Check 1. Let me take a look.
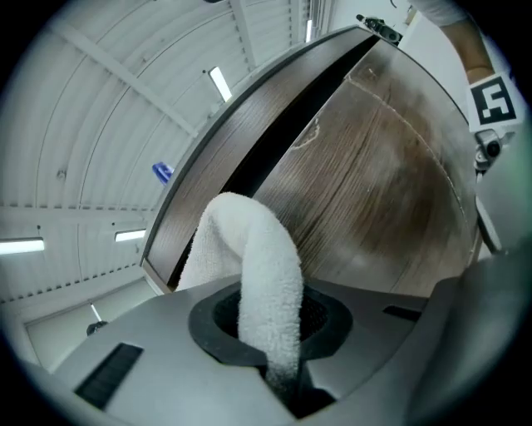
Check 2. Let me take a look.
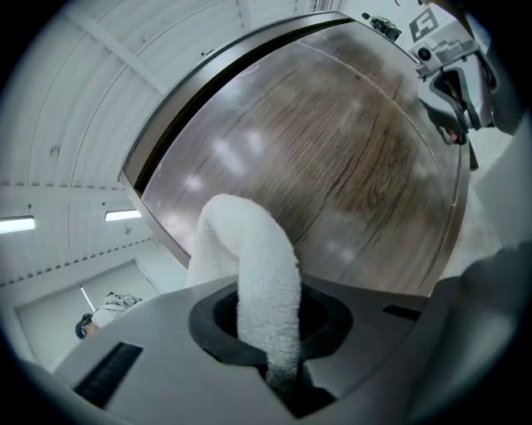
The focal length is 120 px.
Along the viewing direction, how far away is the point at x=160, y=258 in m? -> 3.52 meters.
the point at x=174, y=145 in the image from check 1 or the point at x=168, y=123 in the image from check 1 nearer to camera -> The point at x=168, y=123 in the image from check 1.
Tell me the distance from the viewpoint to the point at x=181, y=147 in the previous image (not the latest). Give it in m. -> 2.20 meters.
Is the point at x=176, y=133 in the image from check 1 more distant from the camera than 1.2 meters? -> Yes.
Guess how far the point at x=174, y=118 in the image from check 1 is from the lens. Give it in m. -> 1.57 meters.
